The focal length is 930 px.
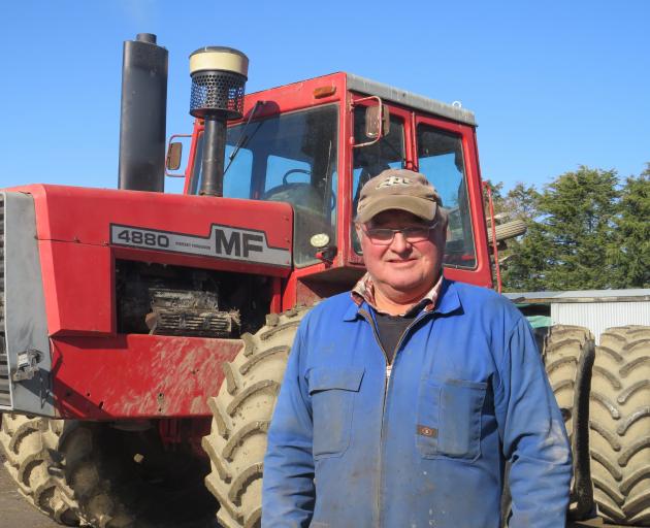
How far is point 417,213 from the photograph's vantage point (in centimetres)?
263

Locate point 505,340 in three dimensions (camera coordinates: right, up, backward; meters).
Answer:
(0.50, -0.21, -2.55)

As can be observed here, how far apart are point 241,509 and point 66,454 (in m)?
1.89

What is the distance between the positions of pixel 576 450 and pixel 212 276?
85.8 inches

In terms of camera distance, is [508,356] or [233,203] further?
[233,203]

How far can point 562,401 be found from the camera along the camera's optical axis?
4918 millimetres

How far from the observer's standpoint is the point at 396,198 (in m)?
2.65

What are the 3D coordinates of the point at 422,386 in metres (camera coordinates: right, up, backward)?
(0.26, -0.33, -2.49)

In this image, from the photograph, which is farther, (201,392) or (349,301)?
(201,392)

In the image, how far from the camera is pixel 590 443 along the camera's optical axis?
544cm

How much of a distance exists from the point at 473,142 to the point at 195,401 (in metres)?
2.63

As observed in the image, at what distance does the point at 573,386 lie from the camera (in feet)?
16.1

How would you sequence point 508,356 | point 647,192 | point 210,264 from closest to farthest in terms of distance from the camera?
point 508,356, point 210,264, point 647,192

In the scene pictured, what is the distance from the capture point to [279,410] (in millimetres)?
2775

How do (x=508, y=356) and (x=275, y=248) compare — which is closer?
(x=508, y=356)

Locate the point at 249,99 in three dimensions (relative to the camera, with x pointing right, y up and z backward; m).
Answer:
(-0.49, 1.06, -5.95)

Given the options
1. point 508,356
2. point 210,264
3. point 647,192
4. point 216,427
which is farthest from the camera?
point 647,192

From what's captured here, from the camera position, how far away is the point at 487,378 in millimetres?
2510

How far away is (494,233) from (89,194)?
280 cm

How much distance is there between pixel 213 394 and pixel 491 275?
212cm

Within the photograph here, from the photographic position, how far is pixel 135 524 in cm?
582

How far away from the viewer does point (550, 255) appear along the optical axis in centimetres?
3806

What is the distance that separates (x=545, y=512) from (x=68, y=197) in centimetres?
308
